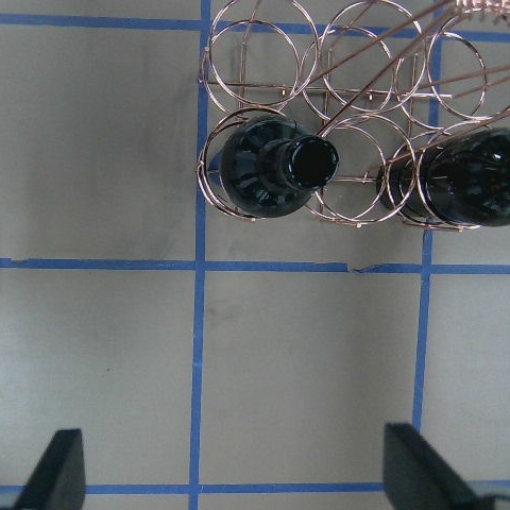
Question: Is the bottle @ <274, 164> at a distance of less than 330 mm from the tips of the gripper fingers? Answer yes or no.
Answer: Yes.

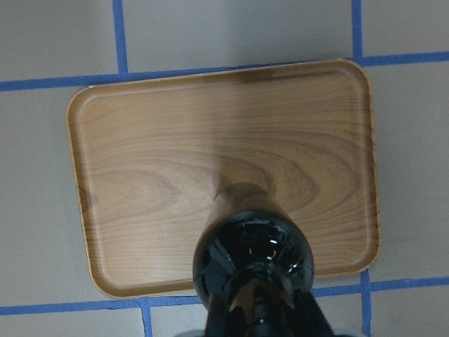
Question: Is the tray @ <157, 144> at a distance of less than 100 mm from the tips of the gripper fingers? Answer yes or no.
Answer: No.

